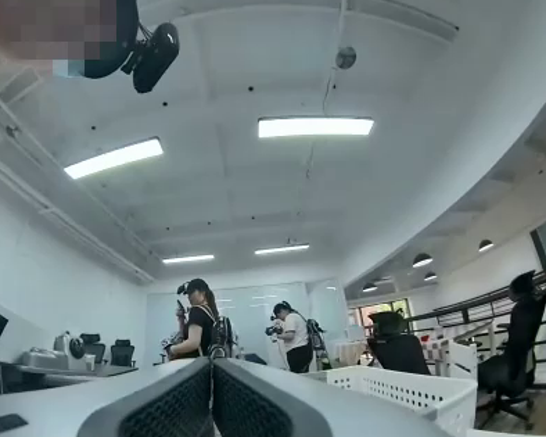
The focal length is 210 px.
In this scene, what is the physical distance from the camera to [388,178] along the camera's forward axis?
370.3cm

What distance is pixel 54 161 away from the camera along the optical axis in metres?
1.583

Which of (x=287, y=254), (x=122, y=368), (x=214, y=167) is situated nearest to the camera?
(x=122, y=368)

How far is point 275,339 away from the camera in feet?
8.233

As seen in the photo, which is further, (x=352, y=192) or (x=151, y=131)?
(x=352, y=192)

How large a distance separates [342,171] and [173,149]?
299.0 cm

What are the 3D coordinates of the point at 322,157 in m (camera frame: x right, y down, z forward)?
(0.854, -1.040, 3.687)

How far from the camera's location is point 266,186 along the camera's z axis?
4.134 meters

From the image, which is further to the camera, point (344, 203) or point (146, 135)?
point (344, 203)

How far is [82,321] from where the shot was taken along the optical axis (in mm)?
2425

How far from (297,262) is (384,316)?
451.4 centimetres

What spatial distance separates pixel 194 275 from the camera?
5294 millimetres

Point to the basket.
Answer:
(408, 390)

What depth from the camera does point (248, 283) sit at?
17.616 feet

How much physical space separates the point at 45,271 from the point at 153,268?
3.356 meters

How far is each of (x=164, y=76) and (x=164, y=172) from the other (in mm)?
1629

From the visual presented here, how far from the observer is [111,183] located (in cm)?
303.7

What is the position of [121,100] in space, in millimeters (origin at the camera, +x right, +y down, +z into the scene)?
(-1728, -1547, 2011)
